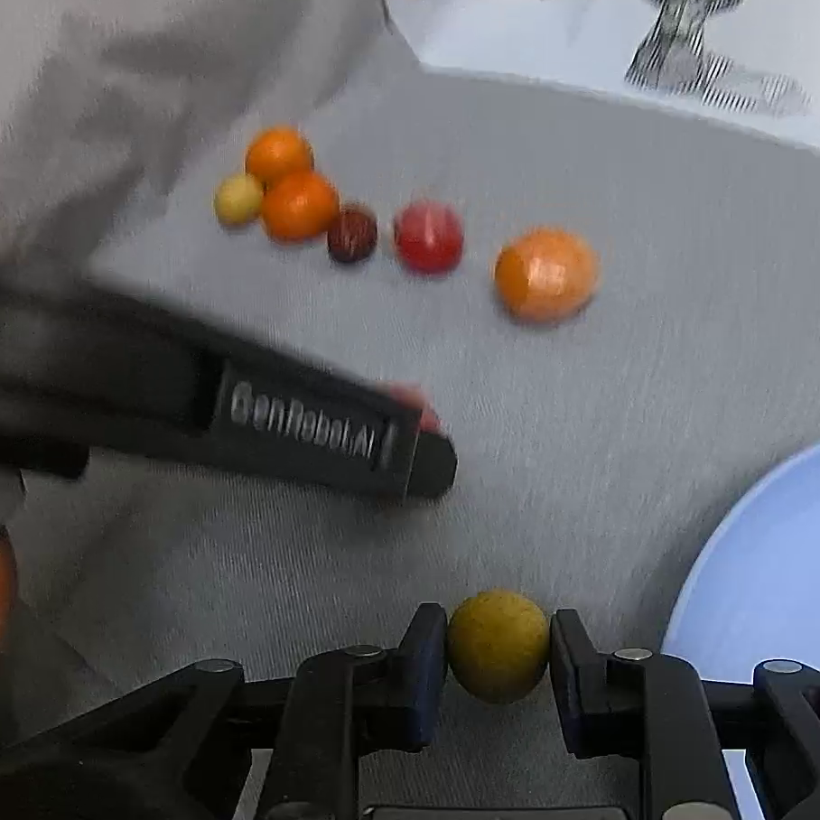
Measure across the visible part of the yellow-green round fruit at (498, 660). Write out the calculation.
True size ≈ 2.3 cm
Opposite edges: (498, 590), (498, 703)
Size in the image = 703 - 590 = 113 px
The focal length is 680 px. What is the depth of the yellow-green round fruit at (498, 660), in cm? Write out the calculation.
Depth = focal length * true size / size in the image = 680 * 2.3 / 113 = 13.8 cm
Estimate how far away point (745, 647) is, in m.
0.177
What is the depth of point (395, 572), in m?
0.203
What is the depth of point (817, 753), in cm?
6.6
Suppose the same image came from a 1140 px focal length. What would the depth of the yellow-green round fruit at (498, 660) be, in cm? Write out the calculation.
Depth = focal length * true size / size in the image = 1140 * 2.3 / 113 = 23.2 cm
